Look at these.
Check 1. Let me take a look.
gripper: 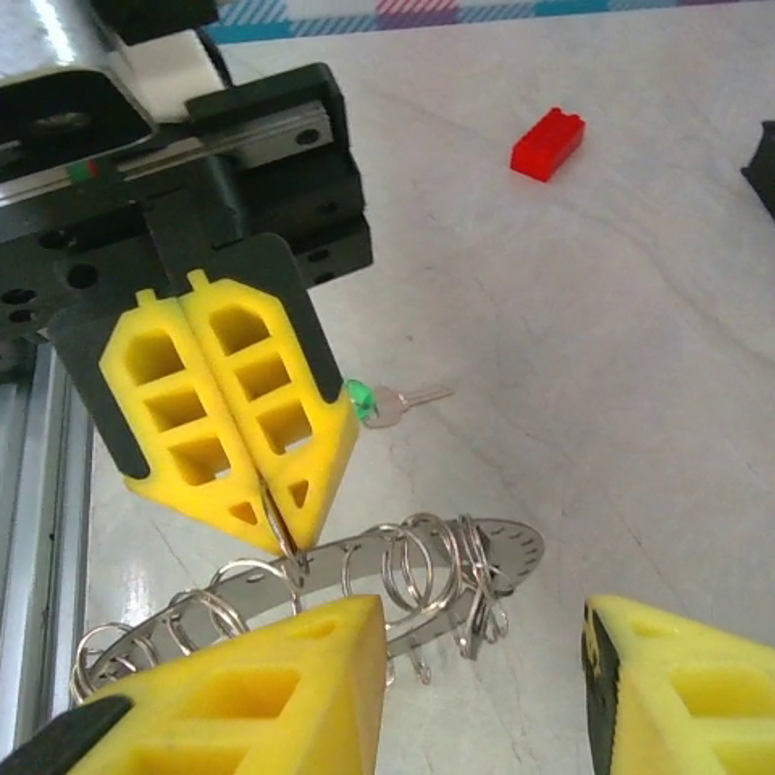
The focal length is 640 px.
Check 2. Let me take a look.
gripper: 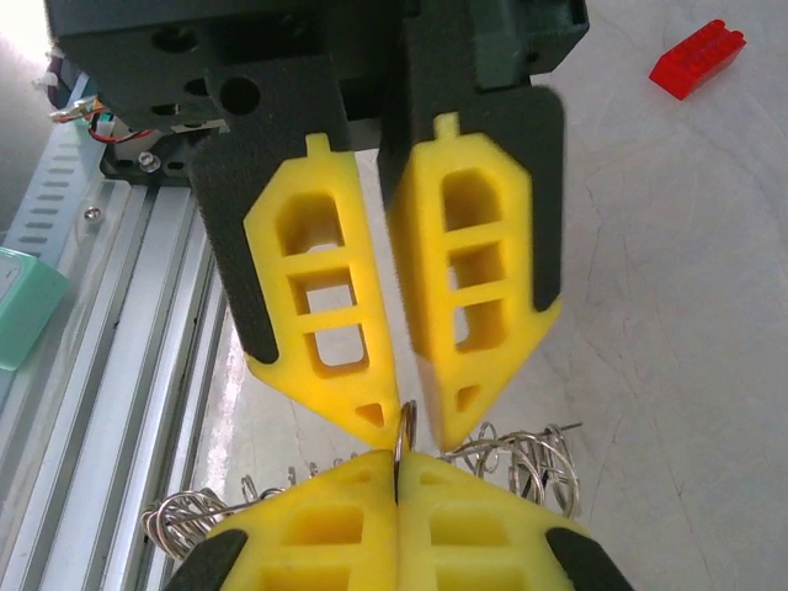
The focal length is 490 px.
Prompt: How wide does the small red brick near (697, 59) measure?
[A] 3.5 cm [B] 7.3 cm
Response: [A]

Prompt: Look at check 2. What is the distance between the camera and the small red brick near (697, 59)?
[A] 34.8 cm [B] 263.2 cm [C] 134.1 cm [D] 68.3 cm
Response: [A]

